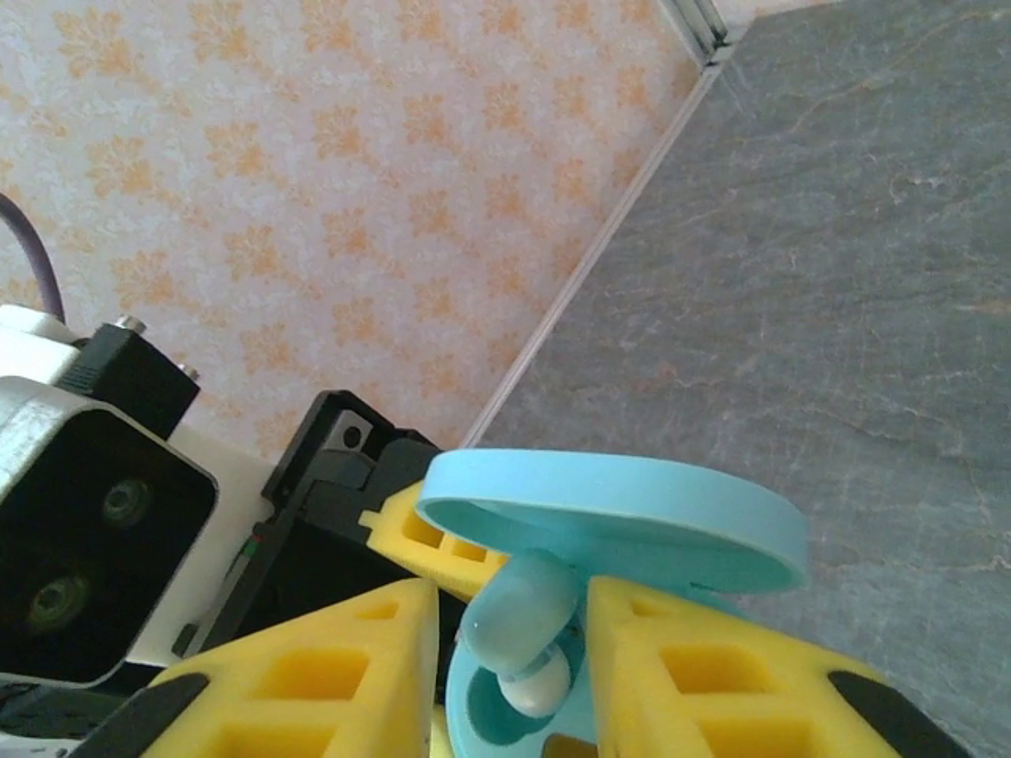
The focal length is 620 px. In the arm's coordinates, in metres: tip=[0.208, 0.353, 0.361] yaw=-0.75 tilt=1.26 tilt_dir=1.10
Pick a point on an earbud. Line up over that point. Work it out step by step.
Earbud: at (528, 608)
Spot straight below the gripper: (530, 612)
Error right in the image ≈ -0.001 m
Error up in the image ≈ 0.001 m
Image right, in the arm's axes = (cos(yaw), sin(yaw)) = (cos(-0.75), sin(-0.75)) = (0.732, -0.682)
Image up, in the arm's axes = (-sin(yaw), cos(yaw)) = (0.682, 0.732)
Move = error right × image right + error up × image up = -0.001 × (0.732, -0.682) + 0.001 × (0.682, 0.732) = (0.000, 0.001) m
Goal = tip + move = (0.208, 0.353) + (0.000, 0.001) = (0.208, 0.354) m
Distance to move = √(0.000² + 0.001²) = 0.001 m
Lined up before the move (within 0.02 m)? 0.001 < 0.02, so yes
